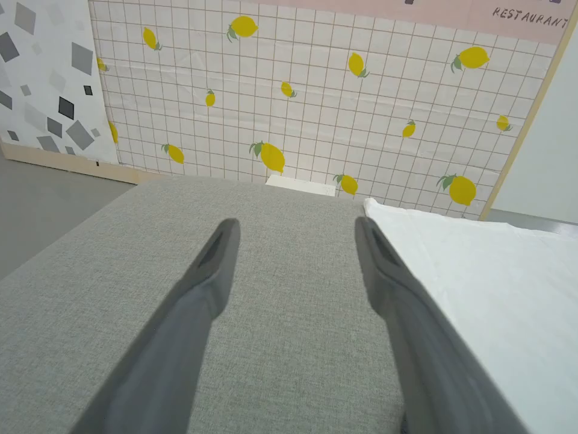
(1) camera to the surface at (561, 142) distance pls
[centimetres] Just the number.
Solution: 93.8
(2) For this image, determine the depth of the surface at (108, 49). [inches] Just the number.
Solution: 34.3
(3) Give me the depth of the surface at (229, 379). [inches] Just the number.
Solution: 8.1
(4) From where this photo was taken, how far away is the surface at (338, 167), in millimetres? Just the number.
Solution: 945
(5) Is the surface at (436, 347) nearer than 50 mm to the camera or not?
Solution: no
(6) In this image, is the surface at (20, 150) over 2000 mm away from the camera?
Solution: no
